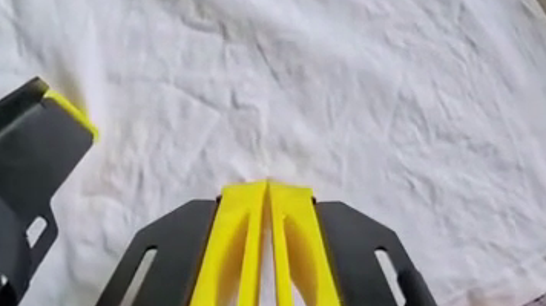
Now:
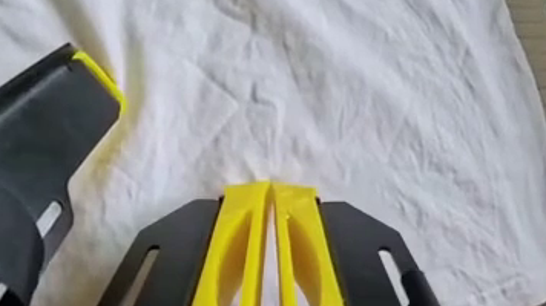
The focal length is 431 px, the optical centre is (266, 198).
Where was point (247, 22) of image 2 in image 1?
[218, 32]
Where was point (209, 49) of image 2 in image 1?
[184, 67]
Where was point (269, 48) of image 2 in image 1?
[243, 52]
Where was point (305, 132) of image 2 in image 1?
[293, 127]
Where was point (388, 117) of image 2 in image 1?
[381, 94]
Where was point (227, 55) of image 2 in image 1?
[202, 69]
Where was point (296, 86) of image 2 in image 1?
[276, 84]
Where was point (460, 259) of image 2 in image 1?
[489, 231]
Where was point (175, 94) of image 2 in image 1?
[157, 116]
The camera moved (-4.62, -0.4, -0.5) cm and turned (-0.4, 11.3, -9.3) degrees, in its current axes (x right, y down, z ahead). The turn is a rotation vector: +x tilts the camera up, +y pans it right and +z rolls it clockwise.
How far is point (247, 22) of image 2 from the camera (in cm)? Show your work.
Same point in image 1: (218, 32)
Lens distortion: too large to triangulate
Depth ≈ 22.7 cm
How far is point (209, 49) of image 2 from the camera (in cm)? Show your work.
Same point in image 1: (184, 67)
Lens distortion: small
Corrected for the turn = (184, 67) rotated by (0.4, -11.3, 9.3) degrees = (116, 37)
Shift in x = 116 − 209 = -93 px
Pixels from centre = 116 − 266 = -150 px
Depth = (focal length × move right − pixels from centre × move ahead) ÷ shift = (431 × (-4.62) − (-150) × (-0.5)) ÷ (-93) = (-1991.22 − 75) ÷ (-93) = -2066.22 ÷ (-93) = 22.2 cm
